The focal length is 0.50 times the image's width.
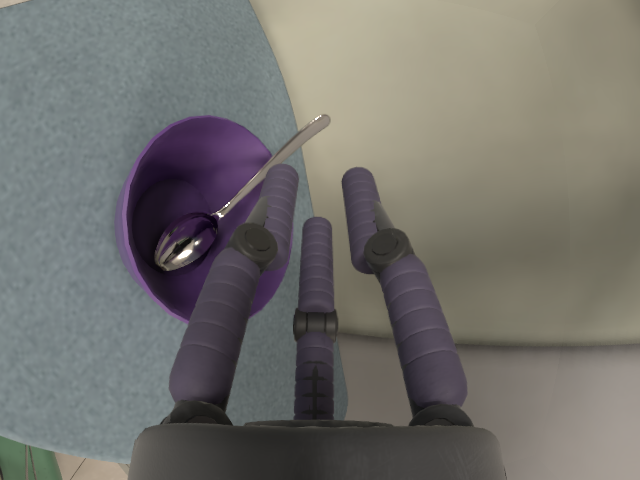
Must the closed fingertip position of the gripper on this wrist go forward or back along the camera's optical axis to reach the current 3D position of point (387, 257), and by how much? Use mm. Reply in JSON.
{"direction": "back", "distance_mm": 44}

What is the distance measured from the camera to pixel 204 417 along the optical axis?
0.049 m

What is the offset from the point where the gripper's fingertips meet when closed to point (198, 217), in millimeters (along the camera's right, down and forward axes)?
(-71, -2, 47)

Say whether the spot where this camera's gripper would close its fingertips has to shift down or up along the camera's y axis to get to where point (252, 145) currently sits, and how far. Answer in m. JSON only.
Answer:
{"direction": "up", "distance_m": 0.044}

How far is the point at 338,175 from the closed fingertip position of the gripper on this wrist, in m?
0.285

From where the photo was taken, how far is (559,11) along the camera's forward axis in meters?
0.171

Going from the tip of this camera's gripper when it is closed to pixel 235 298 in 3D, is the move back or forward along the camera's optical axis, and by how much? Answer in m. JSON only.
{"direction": "back", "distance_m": 0.056}

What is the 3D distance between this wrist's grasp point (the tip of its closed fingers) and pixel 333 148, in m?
0.272

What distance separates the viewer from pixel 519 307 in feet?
1.313

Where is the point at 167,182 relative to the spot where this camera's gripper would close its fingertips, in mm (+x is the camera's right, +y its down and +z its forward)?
(-94, -24, 50)

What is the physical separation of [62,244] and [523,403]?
21.99 inches

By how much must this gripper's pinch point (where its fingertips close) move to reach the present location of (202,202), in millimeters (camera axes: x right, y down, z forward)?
(-78, -14, 73)

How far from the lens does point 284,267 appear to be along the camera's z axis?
0.192m

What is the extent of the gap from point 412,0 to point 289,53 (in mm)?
151

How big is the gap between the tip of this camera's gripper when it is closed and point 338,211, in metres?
0.316

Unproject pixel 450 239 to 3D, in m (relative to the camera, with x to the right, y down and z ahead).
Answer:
(0.169, -0.001, 0.388)

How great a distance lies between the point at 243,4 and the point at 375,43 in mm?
136

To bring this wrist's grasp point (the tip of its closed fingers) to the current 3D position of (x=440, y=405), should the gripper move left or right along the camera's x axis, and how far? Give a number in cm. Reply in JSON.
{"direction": "right", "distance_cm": 2.4}

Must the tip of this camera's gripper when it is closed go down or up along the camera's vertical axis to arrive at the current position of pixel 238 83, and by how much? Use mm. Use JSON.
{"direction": "up", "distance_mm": 117}

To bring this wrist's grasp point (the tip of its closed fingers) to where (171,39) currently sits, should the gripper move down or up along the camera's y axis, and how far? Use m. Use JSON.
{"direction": "up", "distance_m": 0.132}
